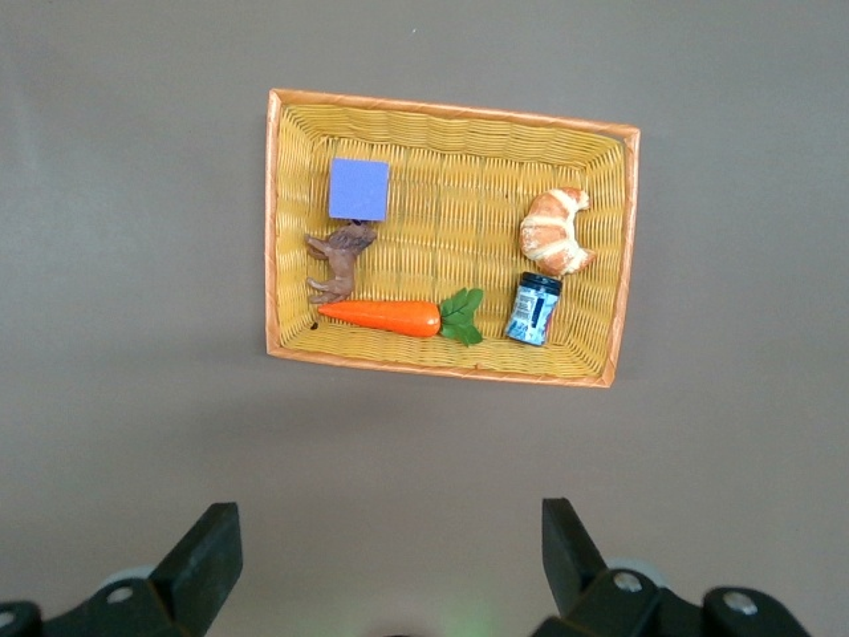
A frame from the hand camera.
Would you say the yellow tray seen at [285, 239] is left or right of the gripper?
left
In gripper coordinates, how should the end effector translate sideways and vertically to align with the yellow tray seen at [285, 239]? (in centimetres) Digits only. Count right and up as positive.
(-14.1, 10.2)
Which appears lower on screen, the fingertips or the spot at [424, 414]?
the fingertips
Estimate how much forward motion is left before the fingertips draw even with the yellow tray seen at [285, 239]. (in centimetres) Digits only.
41.5
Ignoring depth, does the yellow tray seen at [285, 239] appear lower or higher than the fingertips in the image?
higher
